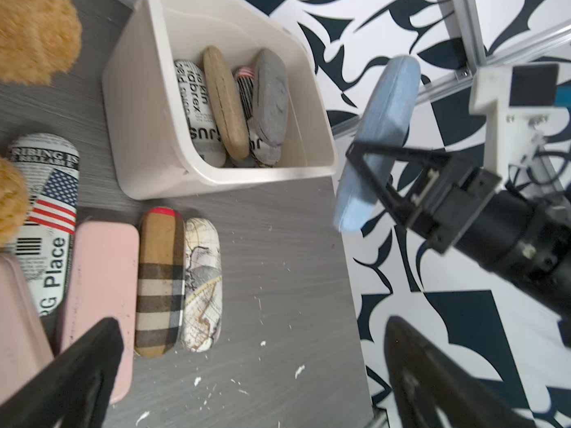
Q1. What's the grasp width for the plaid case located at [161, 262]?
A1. 5.4 cm

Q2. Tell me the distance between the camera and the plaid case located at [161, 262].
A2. 32.0 cm

